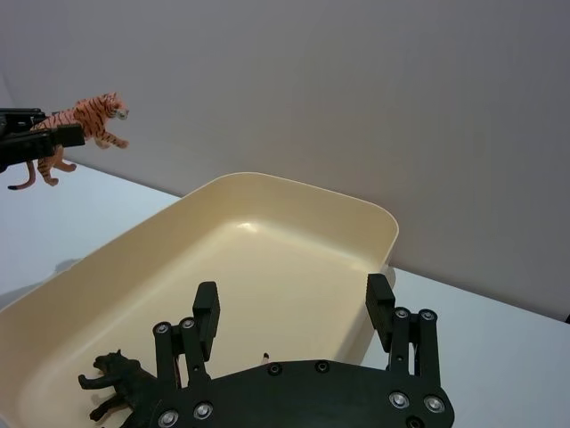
camera depth of pixel <257, 42>: 0.390 meters
depth excess of pixel <221, 207> over pixel <487, 49>: 0.186 meters
3D dist pixel <230, 182> to pixel <272, 234>: 0.093 meters
farther from lens, pixel <230, 182> or pixel <86, 261>: pixel <230, 182>
pixel <272, 234> z distance from camera: 0.490 meters
